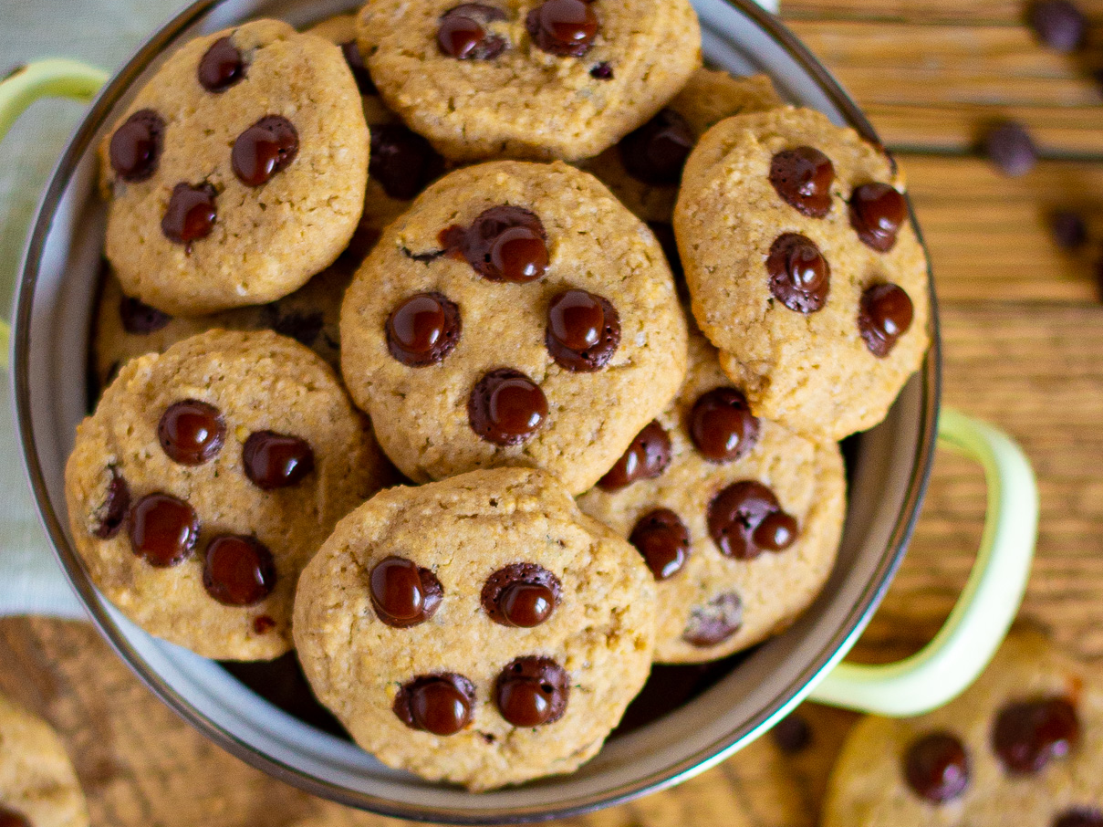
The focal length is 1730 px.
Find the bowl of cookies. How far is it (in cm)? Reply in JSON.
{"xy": [476, 369], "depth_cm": 29.4}
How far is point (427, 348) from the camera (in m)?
0.288
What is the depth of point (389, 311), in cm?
29.3
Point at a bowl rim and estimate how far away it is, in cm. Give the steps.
Position in the image: (156, 677)
Edge pixels: (57, 165), (838, 658)
Size in pixels = sqrt((838 - 57)^2 + (658 - 165)^2) = 924 px
Actual size: about 16.7 cm
Distance from the camera = focal length * actual size / size in pixels = 1730 * 16.7 / 924 = 31.3 cm
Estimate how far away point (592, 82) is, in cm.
30.0
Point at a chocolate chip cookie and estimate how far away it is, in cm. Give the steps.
Position in the image: (477, 626)
Edge pixels: (296, 617), (649, 640)
Size in pixels = sqrt((649 - 296)^2 + (640 - 617)^2) = 354 px
Actual size: about 5.9 cm
Distance from the camera = focal length * actual size / size in pixels = 1730 * 5.9 / 354 = 28.8 cm
